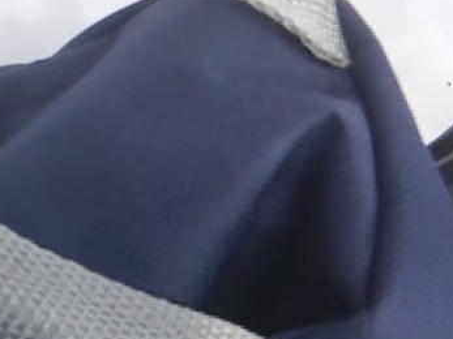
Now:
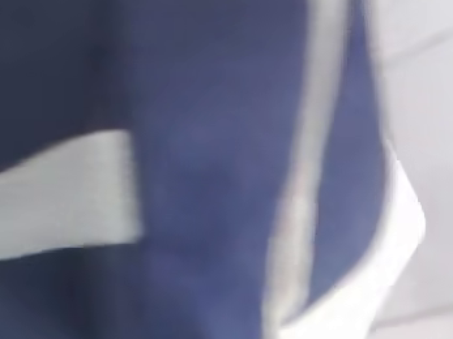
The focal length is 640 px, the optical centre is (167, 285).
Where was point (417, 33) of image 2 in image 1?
out of view
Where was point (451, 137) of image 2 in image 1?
out of view
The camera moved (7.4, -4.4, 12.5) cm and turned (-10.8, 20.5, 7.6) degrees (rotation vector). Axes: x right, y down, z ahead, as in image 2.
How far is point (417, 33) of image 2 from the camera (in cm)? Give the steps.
Same point in image 1: out of view, so can't triangulate
Depth ≈ 65.4 cm
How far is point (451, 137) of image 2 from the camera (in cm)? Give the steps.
Same point in image 1: out of view, so can't triangulate
Depth ≈ 70.6 cm
